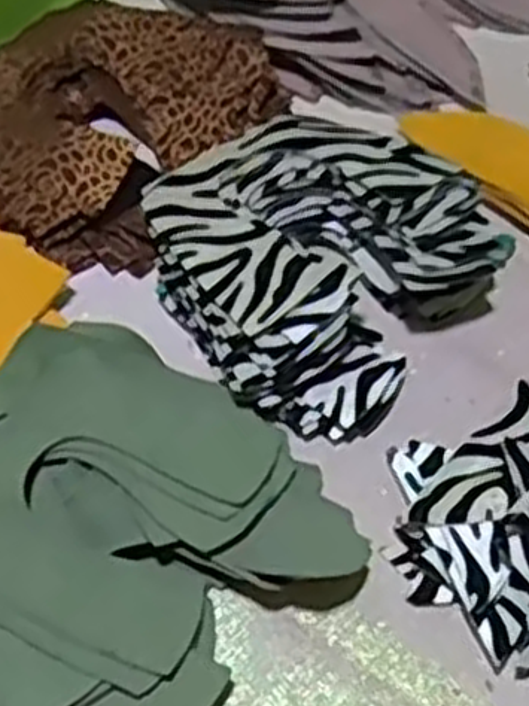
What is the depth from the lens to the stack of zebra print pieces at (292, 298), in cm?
60.7
